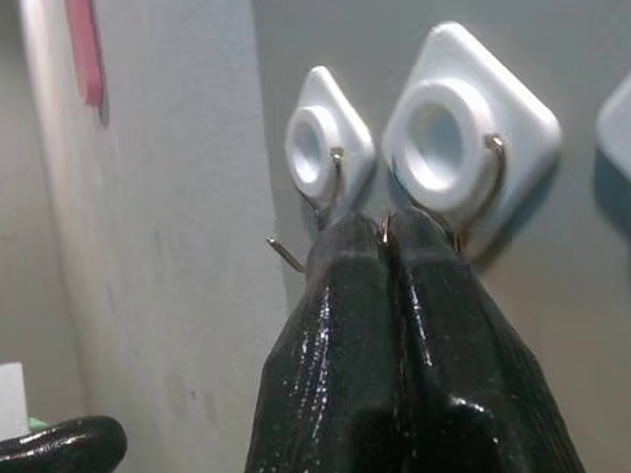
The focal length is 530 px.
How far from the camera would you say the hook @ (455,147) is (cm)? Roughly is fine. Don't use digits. Eleven centimetres
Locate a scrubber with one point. Scrubber not visible
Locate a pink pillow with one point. Not found
